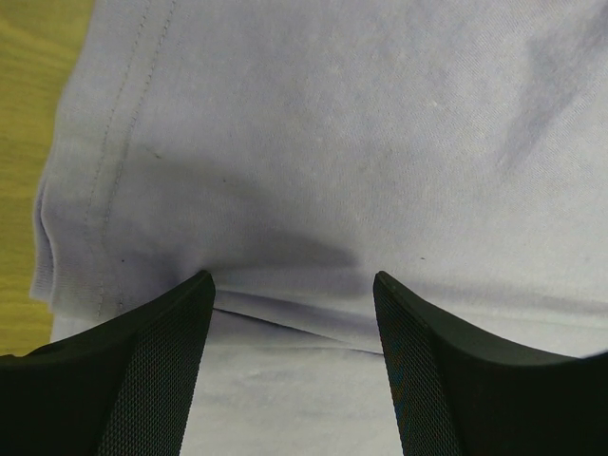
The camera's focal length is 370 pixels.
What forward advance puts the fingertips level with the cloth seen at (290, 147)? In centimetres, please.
It's 2.9 centimetres.
